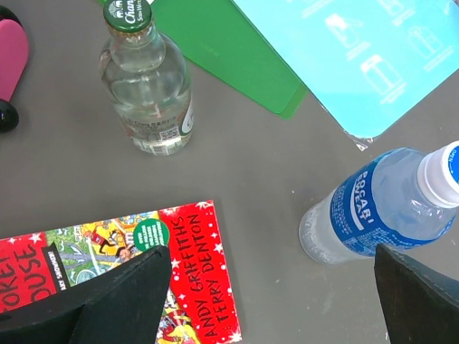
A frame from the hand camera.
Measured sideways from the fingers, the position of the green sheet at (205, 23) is 7.6 centimeters left.
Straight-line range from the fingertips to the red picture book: 25.3 centimeters.
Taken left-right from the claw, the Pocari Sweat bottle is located 7.2 centimeters right.
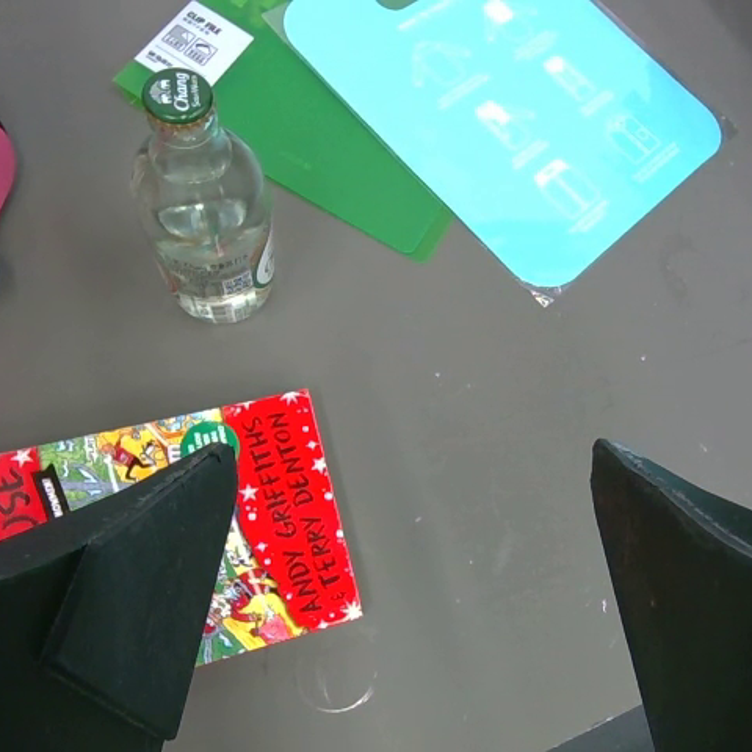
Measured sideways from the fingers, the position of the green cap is 9.2 centimeters left.
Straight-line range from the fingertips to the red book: 20.7 centimeters.
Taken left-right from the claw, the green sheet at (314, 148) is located 7.1 centimeters left.
